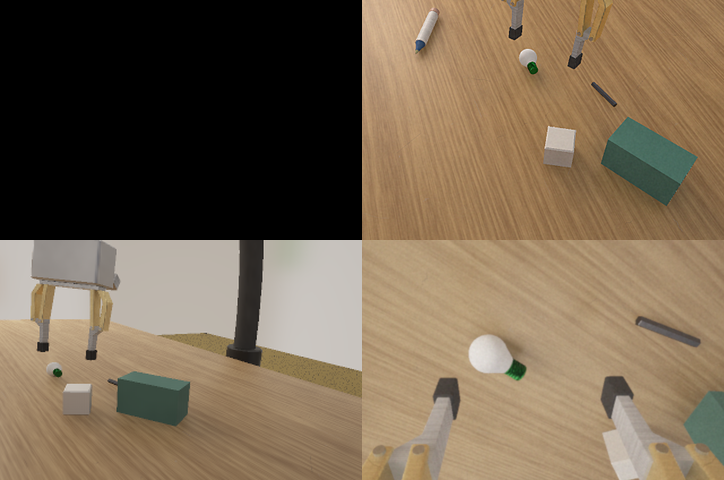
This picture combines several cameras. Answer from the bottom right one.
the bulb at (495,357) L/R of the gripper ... left
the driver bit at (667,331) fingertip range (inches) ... 3.6
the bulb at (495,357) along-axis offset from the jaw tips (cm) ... 1.7
